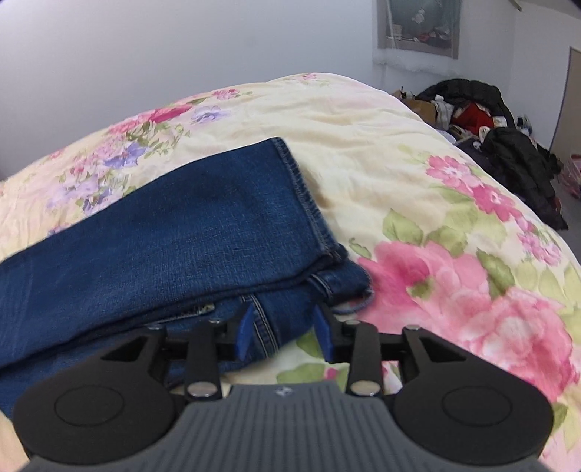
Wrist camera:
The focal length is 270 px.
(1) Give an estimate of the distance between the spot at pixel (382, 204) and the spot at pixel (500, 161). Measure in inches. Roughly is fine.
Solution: About 54 in.
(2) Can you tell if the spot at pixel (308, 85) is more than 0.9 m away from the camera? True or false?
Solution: False.
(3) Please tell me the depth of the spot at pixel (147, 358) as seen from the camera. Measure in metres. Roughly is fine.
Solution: Depth: 0.06 m.
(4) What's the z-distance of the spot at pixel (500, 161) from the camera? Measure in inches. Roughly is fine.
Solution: The spot at pixel (500, 161) sits about 44 in away.
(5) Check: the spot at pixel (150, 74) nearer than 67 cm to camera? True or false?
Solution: False.
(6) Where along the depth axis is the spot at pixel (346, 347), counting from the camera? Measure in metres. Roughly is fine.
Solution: 0.09 m.
